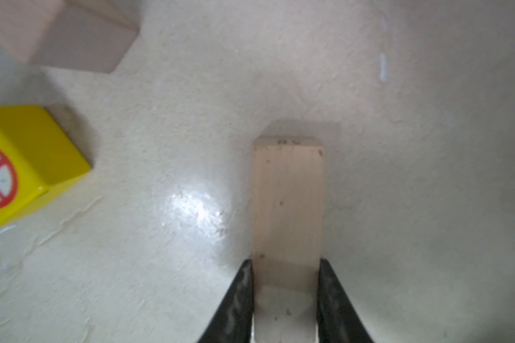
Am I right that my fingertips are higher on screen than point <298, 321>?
Yes.

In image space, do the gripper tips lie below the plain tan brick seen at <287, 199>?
Yes.

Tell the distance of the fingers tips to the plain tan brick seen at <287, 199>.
From the end effector fingertips to the plain tan brick seen at <287, 199> it is 3.7 cm.

